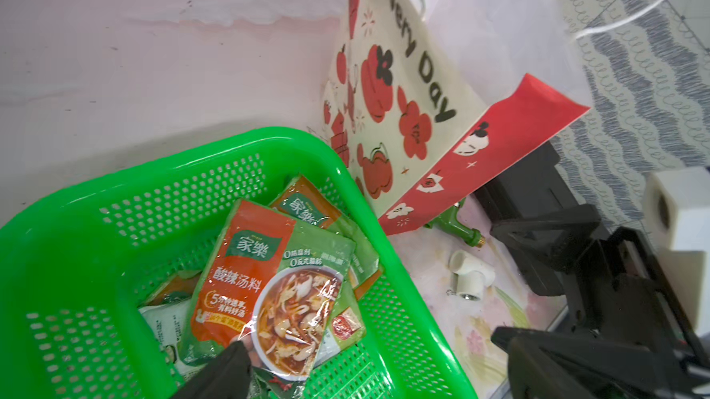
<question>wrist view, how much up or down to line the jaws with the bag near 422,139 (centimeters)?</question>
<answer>Up by 3.9 cm.</answer>
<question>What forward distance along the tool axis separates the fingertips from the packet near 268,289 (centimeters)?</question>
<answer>13.3 cm.</answer>
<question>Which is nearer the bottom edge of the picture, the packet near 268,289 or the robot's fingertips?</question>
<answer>The robot's fingertips.</answer>
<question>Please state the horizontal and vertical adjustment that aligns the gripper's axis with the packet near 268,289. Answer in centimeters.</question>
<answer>Left by 10.6 cm, down by 9.8 cm.</answer>
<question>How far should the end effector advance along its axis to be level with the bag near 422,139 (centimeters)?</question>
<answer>12.8 cm.</answer>
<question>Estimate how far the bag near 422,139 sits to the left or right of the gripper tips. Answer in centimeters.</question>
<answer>Right by 3.1 cm.</answer>
